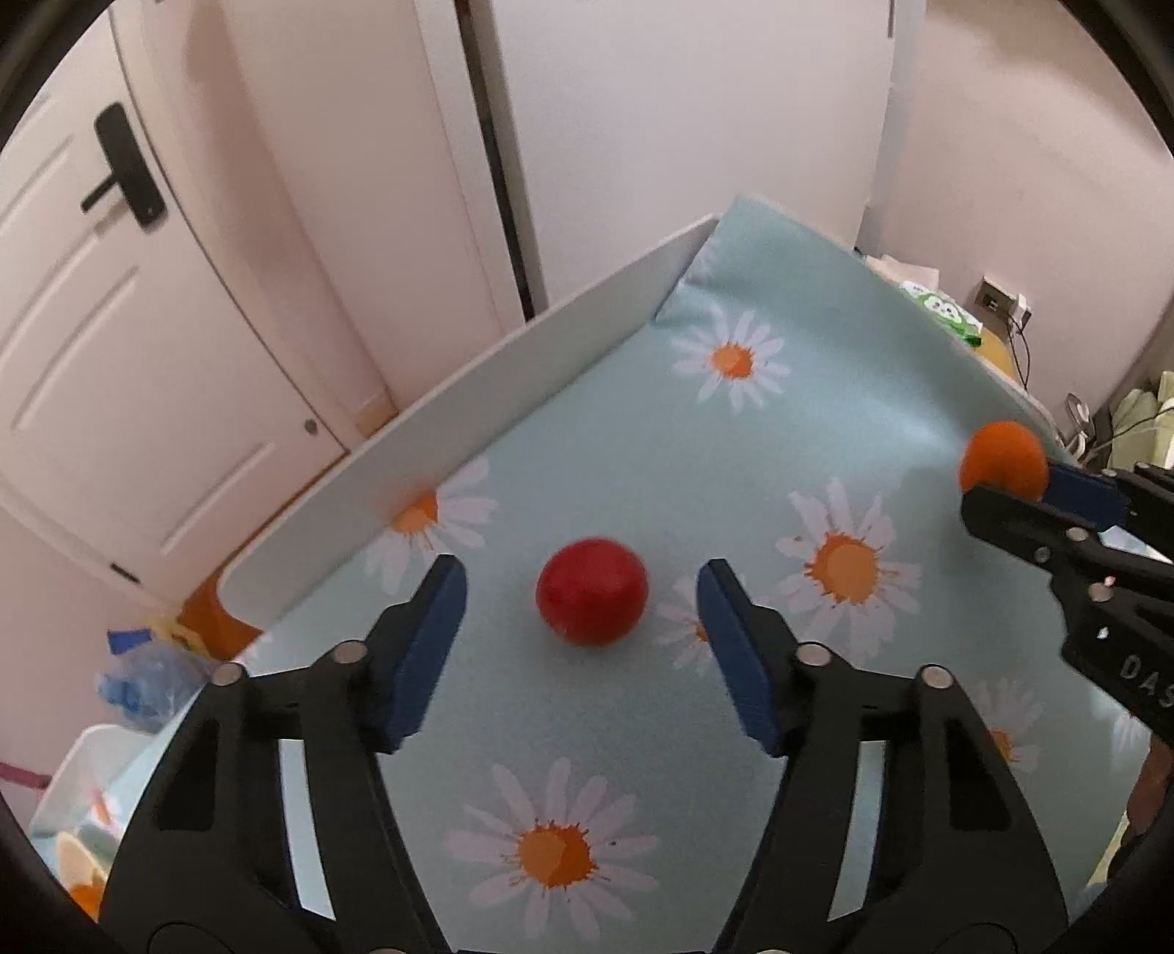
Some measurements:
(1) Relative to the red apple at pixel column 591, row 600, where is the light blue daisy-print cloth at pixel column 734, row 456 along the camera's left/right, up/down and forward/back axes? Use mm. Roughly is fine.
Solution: 54 mm right; 37 mm up; 49 mm forward
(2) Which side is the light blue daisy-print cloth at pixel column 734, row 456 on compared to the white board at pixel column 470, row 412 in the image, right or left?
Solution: right
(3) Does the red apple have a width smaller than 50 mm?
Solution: yes
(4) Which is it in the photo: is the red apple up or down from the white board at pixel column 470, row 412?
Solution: down
